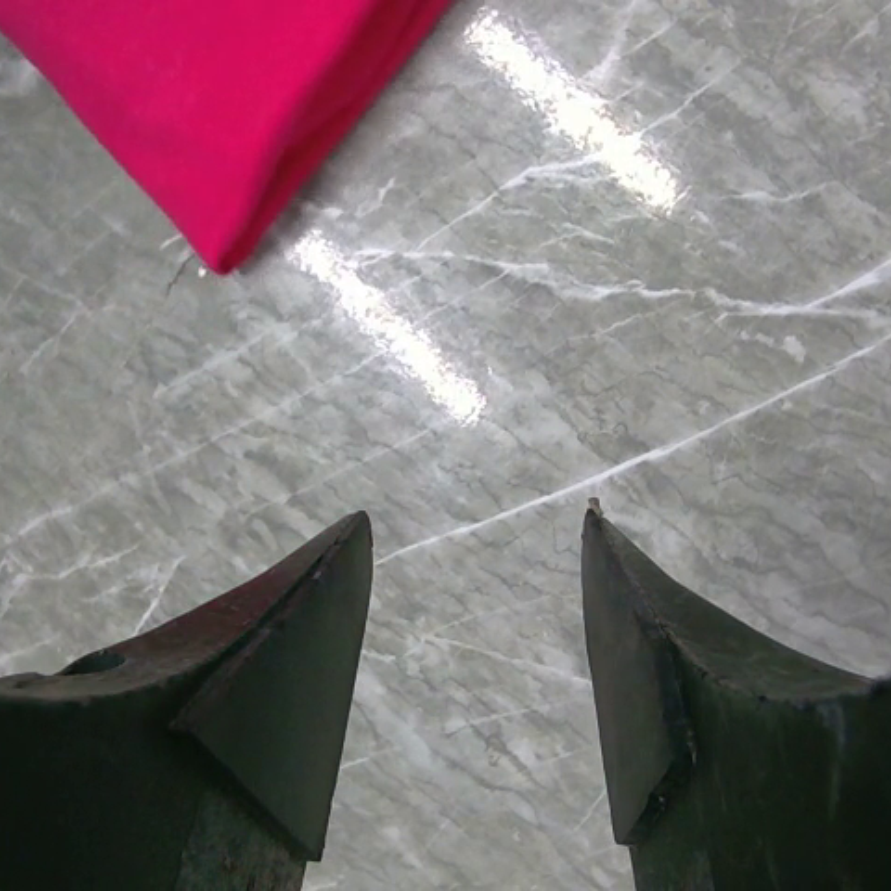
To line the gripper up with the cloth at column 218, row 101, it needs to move 3.8in left.
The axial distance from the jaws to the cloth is 7.1in.
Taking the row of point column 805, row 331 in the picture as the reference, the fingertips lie below it.
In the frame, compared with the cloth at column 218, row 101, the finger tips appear lower.
